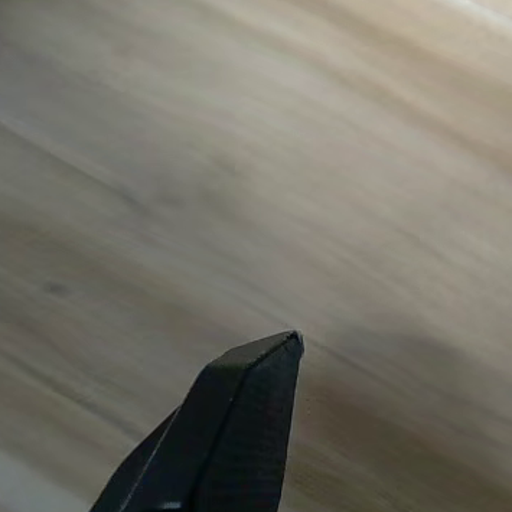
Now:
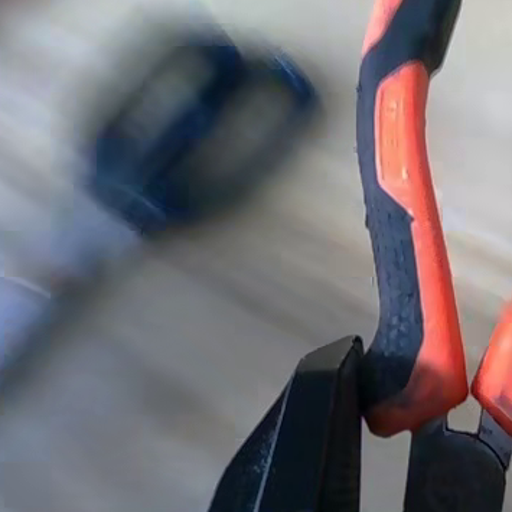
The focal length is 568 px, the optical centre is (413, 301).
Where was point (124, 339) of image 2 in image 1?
out of view
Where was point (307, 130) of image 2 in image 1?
out of view
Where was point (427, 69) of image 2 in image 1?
out of view
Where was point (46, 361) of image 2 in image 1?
out of view
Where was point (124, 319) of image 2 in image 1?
out of view
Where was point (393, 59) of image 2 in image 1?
out of view
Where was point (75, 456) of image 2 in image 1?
out of view
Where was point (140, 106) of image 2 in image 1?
out of view
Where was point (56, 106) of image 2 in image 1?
out of view
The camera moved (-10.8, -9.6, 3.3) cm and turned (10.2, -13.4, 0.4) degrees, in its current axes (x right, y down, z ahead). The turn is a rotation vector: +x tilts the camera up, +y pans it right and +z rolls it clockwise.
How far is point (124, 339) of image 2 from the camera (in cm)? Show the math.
Match in image 1: out of view, so can't triangulate
Depth ≈ 16.6 cm
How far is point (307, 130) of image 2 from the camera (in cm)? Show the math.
Match in image 1: out of view, so can't triangulate
Depth ≈ 18.1 cm
